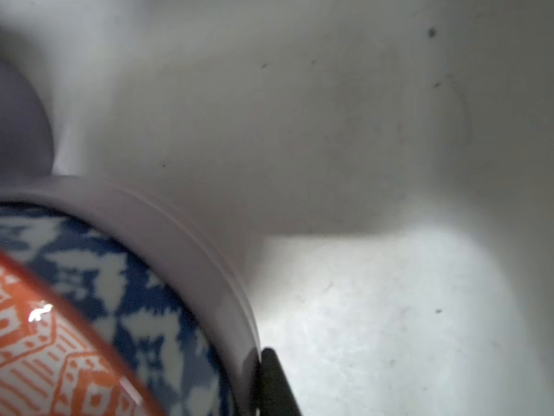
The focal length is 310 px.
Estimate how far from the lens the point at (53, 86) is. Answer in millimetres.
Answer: About 128 mm from the camera.
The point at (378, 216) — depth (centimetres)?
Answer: Around 11.7 cm.
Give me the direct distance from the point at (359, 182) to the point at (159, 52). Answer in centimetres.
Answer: I'd say 9.0 cm.
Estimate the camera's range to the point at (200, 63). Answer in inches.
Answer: Its depth is about 4.4 in.
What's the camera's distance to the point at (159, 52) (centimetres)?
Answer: It's roughly 11.4 cm from the lens.
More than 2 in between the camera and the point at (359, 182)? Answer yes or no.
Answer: yes
